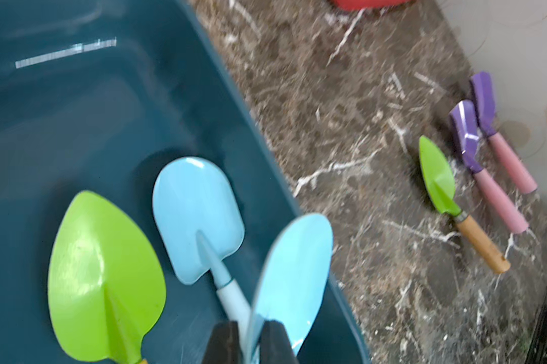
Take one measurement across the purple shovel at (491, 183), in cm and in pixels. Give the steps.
Physical size ≈ 20.1 cm
Endpoints: (456, 106), (514, 233)
Size in pixels = sqrt((514 - 456)^2 + (233 - 106)^2) = 140 px
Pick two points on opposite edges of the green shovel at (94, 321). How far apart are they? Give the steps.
Physical size ≈ 6.6 cm
Endpoints: (52, 324), (158, 318)
Size in pixels = sqrt((158 - 52)^2 + (324 - 318)^2) = 106 px
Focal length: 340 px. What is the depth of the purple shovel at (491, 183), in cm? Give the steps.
Distance = focal length * physical size / size in pixels = 340 * 20.1 / 140 = 48.8 cm
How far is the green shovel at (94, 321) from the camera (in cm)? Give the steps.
Distance = focal length * physical size / size in pixels = 340 * 6.6 / 106 = 21.2 cm
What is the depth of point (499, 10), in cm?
61.9
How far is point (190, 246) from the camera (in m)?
0.264
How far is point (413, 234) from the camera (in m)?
0.426
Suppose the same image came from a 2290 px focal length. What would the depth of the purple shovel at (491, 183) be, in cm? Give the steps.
Distance = focal length * physical size / size in pixels = 2290 * 20.1 / 140 = 328.8 cm
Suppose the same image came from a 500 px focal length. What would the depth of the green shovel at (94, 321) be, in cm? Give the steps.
Distance = focal length * physical size / size in pixels = 500 * 6.6 / 106 = 31.1 cm
